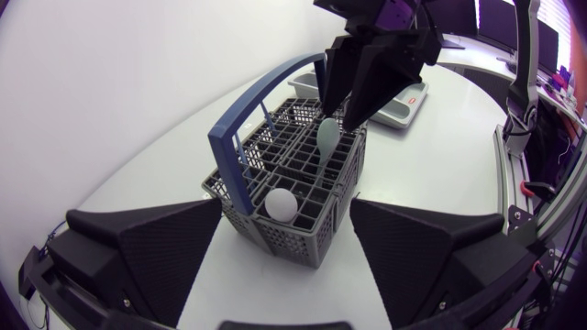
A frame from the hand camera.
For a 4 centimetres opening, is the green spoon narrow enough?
yes
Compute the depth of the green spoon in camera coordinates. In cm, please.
20.7 centimetres
